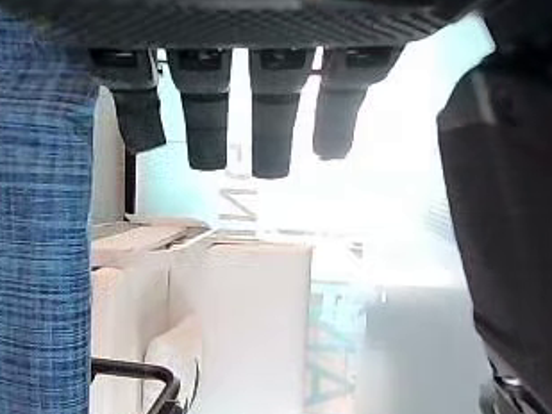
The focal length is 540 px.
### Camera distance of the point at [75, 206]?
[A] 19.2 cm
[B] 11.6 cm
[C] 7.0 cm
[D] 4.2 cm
[A]

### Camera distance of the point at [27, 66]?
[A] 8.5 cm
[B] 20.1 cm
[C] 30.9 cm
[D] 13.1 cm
[B]

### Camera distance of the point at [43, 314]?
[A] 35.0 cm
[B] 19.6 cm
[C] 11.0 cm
[B]

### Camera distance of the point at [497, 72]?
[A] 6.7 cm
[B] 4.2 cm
[A]

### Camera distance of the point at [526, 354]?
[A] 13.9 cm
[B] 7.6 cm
[B]

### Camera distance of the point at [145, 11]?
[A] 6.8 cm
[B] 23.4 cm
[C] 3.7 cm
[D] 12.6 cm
[A]

